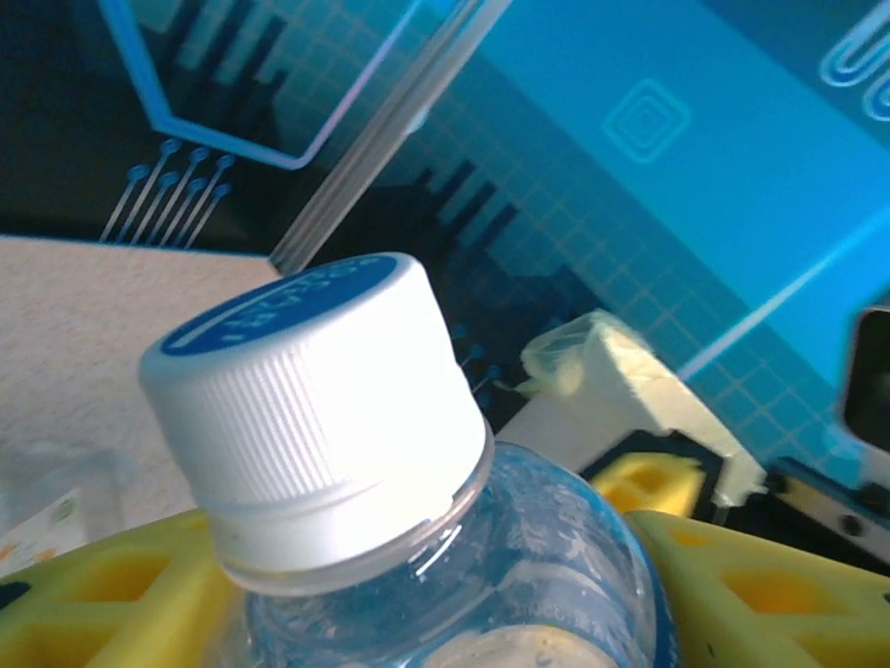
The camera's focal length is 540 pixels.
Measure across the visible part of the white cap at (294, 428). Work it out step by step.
True span ≈ 3.2 cm
Opposite edges: (185, 474), (455, 361)
Span in the image = √((455 - 185)² + (474 - 361)²) = 293 px
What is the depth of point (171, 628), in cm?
6.0
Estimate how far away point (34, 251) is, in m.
0.507
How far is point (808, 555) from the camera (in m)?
0.070
